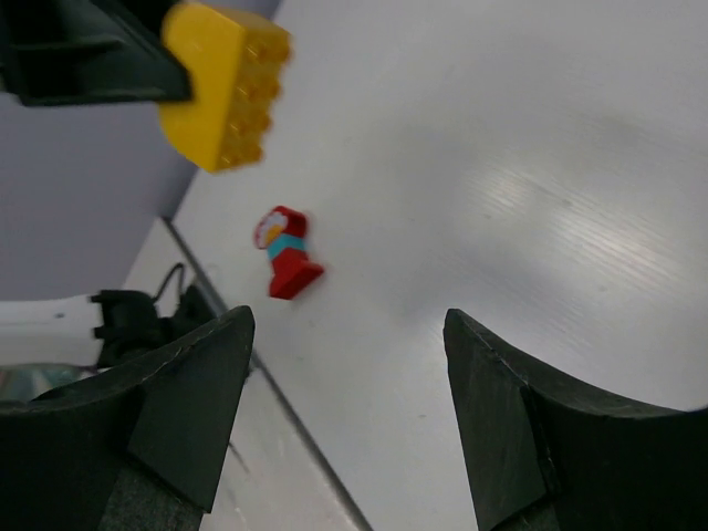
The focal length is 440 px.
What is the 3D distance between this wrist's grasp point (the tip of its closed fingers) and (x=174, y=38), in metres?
0.13

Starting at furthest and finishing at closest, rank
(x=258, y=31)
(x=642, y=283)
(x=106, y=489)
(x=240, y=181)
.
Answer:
(x=240, y=181) > (x=642, y=283) > (x=258, y=31) > (x=106, y=489)

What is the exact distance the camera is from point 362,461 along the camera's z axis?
1.313ft

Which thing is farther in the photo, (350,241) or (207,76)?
(350,241)

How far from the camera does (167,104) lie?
0.19 metres

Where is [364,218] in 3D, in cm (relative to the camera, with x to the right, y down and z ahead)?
(0.2, -4.7, 45.7)

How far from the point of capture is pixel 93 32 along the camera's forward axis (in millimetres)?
181

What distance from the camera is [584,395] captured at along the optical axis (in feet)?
0.25

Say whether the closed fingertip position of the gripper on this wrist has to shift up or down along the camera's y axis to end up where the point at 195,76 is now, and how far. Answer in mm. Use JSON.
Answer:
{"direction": "up", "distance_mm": 95}

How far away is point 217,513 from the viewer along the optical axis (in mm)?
519

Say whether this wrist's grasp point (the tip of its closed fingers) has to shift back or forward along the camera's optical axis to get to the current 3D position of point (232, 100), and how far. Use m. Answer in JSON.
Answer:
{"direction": "forward", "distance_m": 0.028}

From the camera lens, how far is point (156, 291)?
0.71 metres

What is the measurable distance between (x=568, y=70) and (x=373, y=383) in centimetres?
31.6

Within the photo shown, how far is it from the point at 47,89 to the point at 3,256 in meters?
0.62

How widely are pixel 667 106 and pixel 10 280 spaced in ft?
2.87

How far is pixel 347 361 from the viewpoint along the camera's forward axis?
0.43m

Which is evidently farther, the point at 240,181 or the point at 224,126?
the point at 240,181

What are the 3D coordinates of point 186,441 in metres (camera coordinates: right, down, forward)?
(-0.039, 0.039, 0.095)

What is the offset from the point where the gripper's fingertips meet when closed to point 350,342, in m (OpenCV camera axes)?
(-0.007, 0.061, 0.288)

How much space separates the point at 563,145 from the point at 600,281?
0.11m

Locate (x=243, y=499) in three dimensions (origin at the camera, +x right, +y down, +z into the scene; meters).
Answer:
(-0.136, 0.270, 0.491)

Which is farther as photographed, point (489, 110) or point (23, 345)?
point (23, 345)

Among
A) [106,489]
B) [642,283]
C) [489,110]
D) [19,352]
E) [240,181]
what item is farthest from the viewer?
[240,181]

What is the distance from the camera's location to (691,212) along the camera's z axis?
0.902 ft

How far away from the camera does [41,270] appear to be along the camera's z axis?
70.3 centimetres

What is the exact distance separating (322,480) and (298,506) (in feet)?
0.14

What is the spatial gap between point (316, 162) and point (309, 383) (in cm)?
25.8
